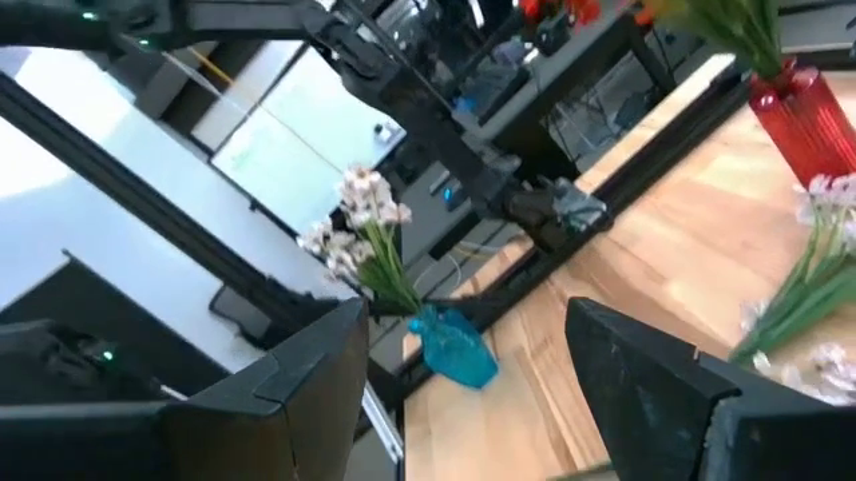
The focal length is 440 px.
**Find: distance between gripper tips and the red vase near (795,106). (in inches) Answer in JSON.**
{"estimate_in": 16}

